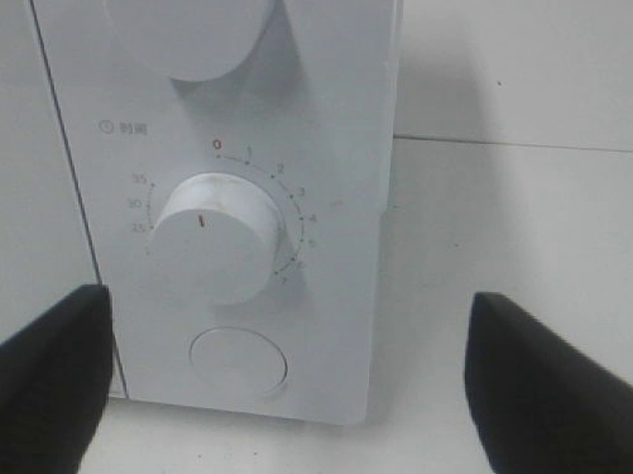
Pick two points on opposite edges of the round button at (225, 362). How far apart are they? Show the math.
True span ≈ 3.5 cm
Edge pixels: (191, 362), (286, 362)
Apparent span = 286 − 191 = 95 px
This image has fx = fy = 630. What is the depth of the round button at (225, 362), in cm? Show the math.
Distance = focal length × true span / apparent span = 630 × 3.5 / 95 = 23.2 cm
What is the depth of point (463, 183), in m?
0.378
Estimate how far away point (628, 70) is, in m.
0.487
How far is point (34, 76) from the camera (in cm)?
16.9
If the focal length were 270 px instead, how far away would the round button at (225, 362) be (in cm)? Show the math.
Distance = focal length × true span / apparent span = 270 × 3.5 / 95 = 9.9 cm
